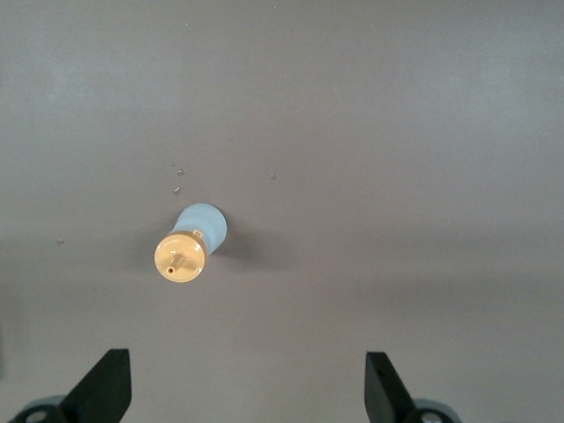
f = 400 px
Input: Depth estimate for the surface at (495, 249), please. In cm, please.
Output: Estimated at 58.8 cm.
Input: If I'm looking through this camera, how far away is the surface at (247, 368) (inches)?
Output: Maybe 24.3 in.
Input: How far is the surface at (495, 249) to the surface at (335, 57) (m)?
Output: Just about 0.359 m.
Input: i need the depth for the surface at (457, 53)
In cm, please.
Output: Looks like 53.9 cm.
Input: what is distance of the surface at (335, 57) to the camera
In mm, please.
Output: Estimated at 538 mm.
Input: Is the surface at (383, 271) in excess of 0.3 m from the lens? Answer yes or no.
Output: yes
